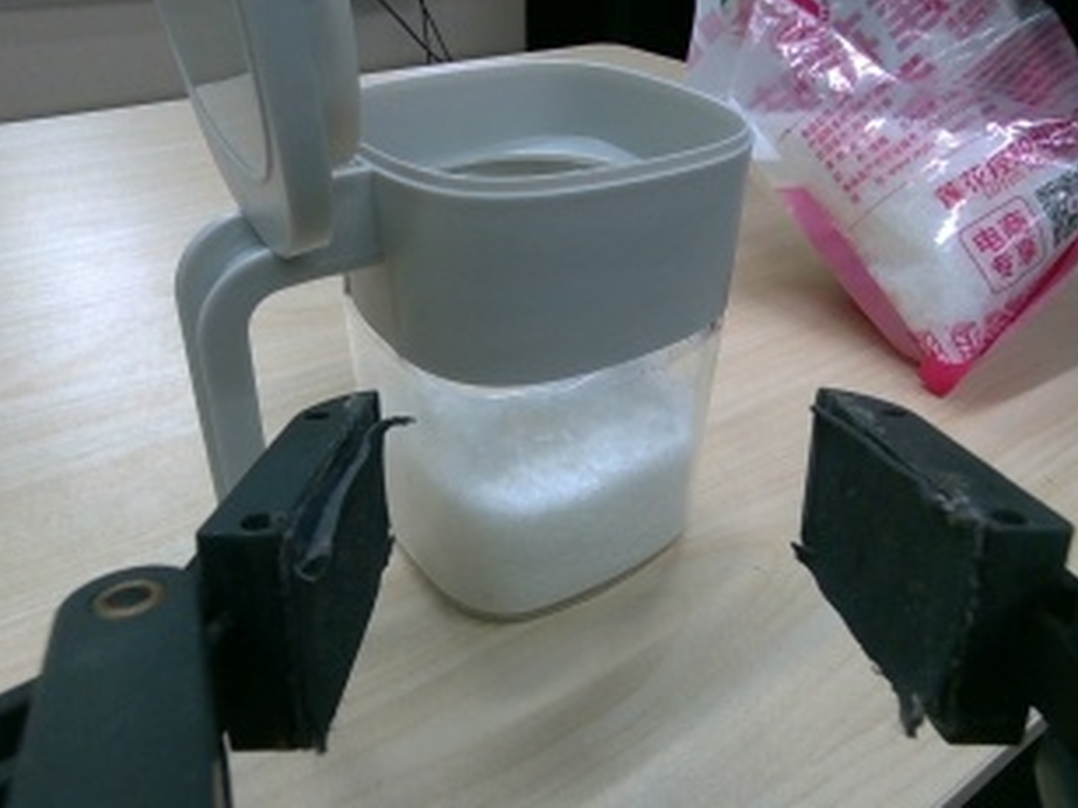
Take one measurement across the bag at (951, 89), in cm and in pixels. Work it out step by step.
True size ≈ 12.0 cm
Edge pixels: (791, 210), (1051, 15)
Size in pixels = √((1051 − 791)² + (210 − 15)²) = 325 px
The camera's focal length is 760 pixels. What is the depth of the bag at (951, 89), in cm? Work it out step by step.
Distance = focal length × true size / size in pixels = 760 × 12.0 / 325 = 28.1 cm
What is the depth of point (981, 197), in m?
0.25
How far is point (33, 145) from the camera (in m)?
0.46
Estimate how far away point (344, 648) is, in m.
0.08
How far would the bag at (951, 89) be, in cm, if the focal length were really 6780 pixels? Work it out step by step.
Distance = focal length × true size / size in pixels = 6780 × 12.0 / 325 = 250.3 cm
